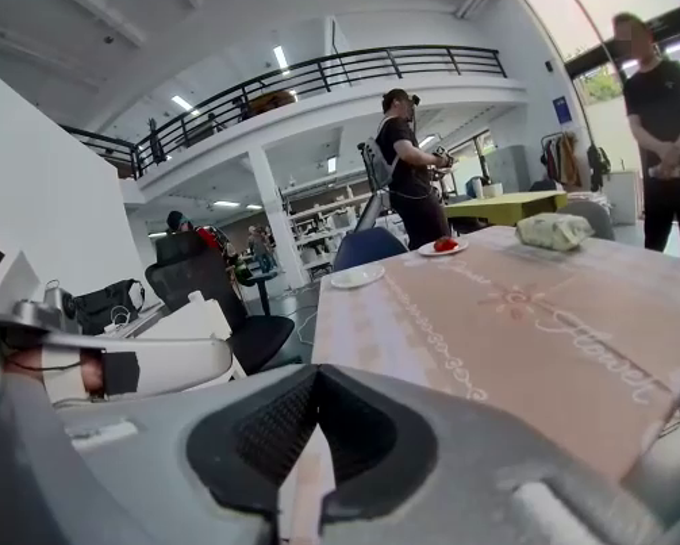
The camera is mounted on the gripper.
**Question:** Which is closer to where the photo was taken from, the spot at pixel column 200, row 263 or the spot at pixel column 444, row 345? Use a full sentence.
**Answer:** From the camera's viewpoint, the closer of the spot at pixel column 200, row 263 and the spot at pixel column 444, row 345 is the spot at pixel column 444, row 345.

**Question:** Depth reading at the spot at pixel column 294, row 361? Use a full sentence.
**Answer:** The image puts the spot at pixel column 294, row 361 at a depth of 51.8 inches.

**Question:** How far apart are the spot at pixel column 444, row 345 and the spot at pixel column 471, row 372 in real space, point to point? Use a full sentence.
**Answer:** In the real scene, the spot at pixel column 444, row 345 and the spot at pixel column 471, row 372 are separated by 2.1 inches, point to point.

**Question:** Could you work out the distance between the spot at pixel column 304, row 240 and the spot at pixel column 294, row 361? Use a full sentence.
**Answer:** The distance of the spot at pixel column 304, row 240 from the spot at pixel column 294, row 361 is about 84.0 inches.

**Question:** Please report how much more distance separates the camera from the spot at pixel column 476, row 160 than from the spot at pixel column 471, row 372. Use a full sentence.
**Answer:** The distance from the camera to the spot at pixel column 476, row 160 exceeds that to the spot at pixel column 471, row 372 by 164.4 inches.

